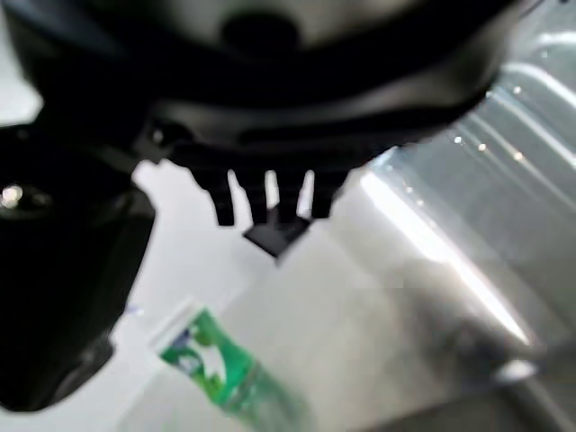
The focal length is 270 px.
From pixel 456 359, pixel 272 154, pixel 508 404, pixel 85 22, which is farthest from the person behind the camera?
pixel 456 359

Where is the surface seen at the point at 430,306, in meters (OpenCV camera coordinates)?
(0.113, 0.064, 0.215)

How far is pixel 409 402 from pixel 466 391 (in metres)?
0.026

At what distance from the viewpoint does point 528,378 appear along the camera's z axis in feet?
0.366

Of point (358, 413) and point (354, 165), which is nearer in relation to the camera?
point (354, 165)

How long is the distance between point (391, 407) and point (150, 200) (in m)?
0.144

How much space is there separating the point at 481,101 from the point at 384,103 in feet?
0.071

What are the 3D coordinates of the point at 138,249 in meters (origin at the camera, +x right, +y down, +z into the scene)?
(-0.041, 0.007, 0.075)

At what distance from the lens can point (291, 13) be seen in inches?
1.69

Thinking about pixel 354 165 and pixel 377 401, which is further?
pixel 377 401

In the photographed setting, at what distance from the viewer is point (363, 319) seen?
0.218 meters

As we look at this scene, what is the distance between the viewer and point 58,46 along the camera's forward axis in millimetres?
44

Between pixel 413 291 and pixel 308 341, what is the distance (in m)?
0.104

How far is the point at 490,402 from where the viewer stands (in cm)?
11.0

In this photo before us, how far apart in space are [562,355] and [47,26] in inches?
7.64

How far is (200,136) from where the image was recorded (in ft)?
0.203

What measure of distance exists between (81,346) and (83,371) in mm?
17

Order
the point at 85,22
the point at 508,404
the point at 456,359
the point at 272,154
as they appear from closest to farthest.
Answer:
1. the point at 85,22
2. the point at 272,154
3. the point at 508,404
4. the point at 456,359

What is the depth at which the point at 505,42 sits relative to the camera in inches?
1.93

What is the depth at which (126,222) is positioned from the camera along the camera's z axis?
67mm

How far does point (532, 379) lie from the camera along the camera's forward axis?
110 millimetres

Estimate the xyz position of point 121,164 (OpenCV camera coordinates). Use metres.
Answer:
(-0.040, -0.015, 0.066)

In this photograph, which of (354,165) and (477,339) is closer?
(354,165)
